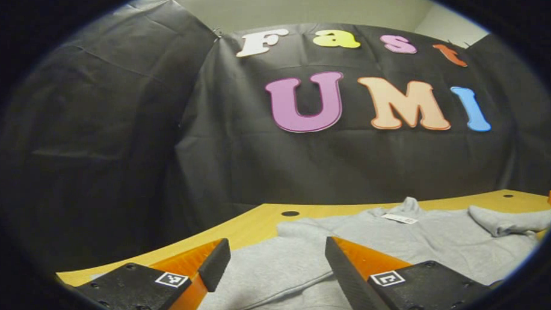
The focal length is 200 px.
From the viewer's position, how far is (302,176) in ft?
2.255

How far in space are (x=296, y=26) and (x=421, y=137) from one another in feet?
2.658

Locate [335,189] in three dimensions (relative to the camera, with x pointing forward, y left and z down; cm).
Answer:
(65.5, -21.5, 13.9)

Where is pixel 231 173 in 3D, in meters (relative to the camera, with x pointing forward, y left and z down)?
(0.763, 0.178, 0.083)

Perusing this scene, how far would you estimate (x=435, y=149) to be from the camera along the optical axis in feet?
1.825

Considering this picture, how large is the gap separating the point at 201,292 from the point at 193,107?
2.799ft

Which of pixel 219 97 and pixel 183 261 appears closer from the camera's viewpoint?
pixel 183 261

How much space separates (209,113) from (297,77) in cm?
40.8

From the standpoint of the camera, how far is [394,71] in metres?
0.610

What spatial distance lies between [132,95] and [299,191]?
71.6 cm

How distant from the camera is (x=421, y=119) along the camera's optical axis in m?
0.569

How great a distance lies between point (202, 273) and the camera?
0.081m

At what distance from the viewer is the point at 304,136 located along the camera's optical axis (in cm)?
70.2

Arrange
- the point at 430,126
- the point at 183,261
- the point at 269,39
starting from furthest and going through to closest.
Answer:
the point at 269,39 > the point at 430,126 > the point at 183,261

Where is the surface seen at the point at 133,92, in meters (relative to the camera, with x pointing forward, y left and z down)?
(0.485, 0.476, -0.252)

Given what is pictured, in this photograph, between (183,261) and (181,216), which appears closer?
(183,261)

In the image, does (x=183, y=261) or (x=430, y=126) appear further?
(x=430, y=126)

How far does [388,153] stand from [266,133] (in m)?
0.462

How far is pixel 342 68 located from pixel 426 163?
0.538 metres

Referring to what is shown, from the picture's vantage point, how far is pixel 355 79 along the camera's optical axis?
2.151 feet

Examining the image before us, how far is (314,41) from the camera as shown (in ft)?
2.345

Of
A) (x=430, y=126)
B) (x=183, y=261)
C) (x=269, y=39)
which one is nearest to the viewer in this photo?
(x=183, y=261)

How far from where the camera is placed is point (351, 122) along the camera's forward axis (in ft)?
2.122
